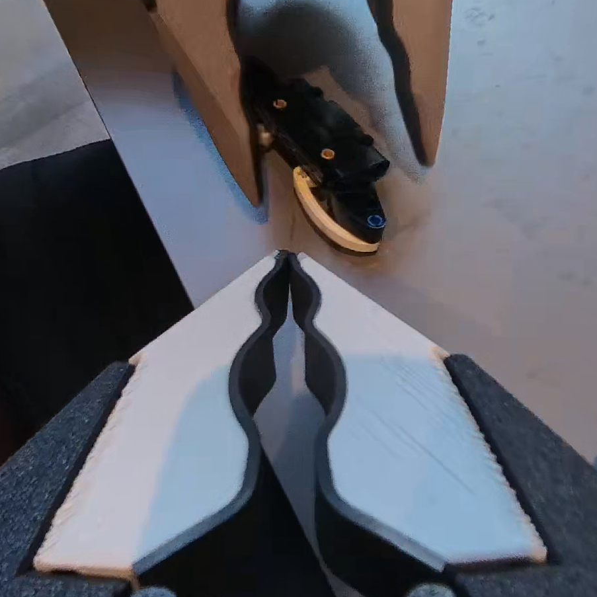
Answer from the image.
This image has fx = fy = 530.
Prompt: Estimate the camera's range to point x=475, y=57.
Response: 21.4 cm or so.

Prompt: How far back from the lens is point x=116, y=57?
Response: Depth: 26.0 cm.

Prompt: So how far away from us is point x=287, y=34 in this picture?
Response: Somewhere near 24.2 cm.

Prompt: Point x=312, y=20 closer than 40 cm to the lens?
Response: Yes

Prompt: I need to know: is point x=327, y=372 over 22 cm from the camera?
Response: No

